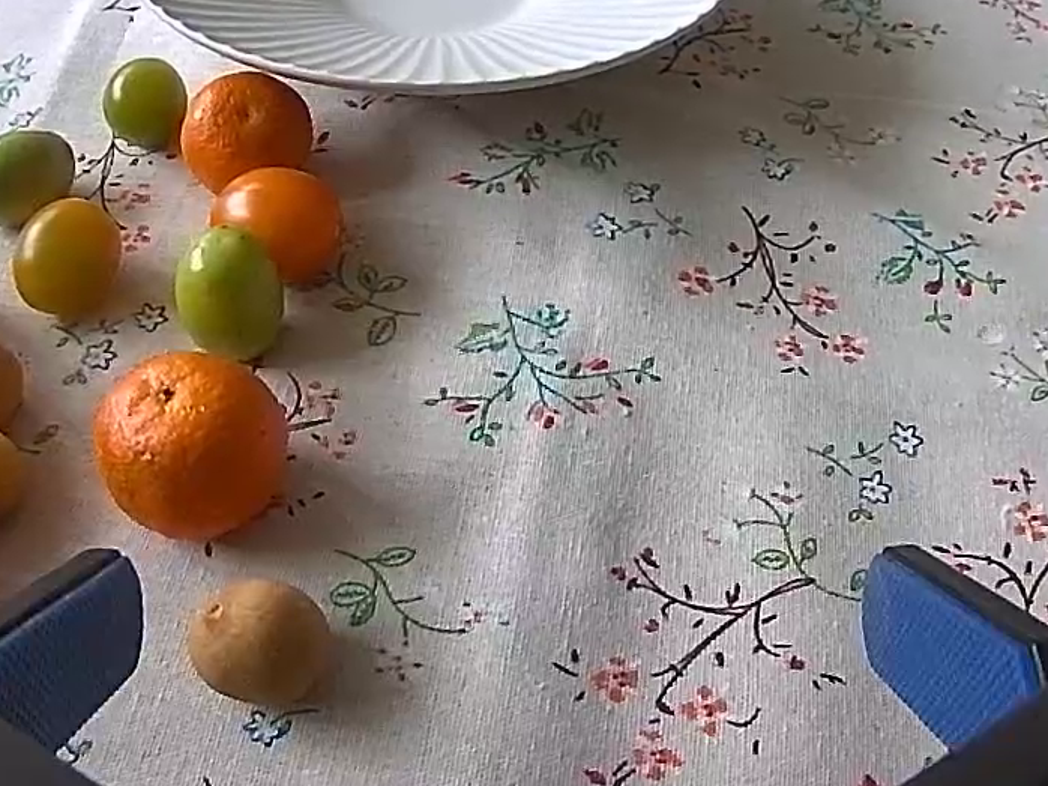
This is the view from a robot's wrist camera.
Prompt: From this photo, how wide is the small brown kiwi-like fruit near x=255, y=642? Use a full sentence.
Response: The small brown kiwi-like fruit near x=255, y=642 has a width of 2.8 centimeters.

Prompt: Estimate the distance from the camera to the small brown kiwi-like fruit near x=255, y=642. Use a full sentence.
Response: The depth at the small brown kiwi-like fruit near x=255, y=642 is 20.2 centimeters.

